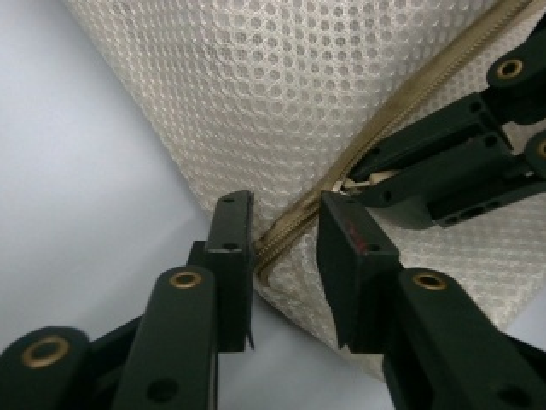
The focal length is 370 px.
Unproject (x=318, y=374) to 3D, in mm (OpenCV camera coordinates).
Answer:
(13, 50, 110)

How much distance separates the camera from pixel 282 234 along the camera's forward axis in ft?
0.33

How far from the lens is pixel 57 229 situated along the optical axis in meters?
0.11

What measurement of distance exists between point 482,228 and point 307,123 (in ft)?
0.24

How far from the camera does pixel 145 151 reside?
0.13 m

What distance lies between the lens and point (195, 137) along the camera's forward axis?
0.11 meters

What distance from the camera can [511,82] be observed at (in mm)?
100

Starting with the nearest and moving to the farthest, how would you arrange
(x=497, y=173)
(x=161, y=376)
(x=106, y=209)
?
(x=161, y=376)
(x=497, y=173)
(x=106, y=209)

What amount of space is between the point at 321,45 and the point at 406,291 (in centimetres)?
7.5

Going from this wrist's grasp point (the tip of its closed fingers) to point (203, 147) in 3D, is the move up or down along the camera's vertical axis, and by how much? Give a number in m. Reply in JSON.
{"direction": "up", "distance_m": 0.023}

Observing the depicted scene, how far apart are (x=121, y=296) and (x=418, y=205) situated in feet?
0.29

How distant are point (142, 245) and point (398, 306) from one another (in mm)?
81

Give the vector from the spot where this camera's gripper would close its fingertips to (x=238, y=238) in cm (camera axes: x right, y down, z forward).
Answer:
(-1.0, 0.0, -3.7)

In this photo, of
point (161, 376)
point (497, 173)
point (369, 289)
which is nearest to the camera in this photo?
point (161, 376)

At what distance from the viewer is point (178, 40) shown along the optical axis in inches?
4.39

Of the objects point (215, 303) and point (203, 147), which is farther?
point (203, 147)

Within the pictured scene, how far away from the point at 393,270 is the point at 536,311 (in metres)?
0.09

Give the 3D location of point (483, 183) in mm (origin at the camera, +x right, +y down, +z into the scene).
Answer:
(54, -5, 98)

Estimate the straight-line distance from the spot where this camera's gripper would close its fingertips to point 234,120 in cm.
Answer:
3.6

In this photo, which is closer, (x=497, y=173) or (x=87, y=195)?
(x=497, y=173)

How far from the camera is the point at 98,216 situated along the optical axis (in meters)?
0.12

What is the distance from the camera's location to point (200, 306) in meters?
0.06

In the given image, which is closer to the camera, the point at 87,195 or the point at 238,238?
the point at 238,238

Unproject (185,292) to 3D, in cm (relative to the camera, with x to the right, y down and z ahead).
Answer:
(-1.6, 1.6, 6.4)

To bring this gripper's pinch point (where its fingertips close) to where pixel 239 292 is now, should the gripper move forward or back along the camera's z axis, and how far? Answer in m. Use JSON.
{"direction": "back", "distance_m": 0.039}

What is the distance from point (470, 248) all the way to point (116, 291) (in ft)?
0.38

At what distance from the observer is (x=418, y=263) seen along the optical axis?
0.377 feet
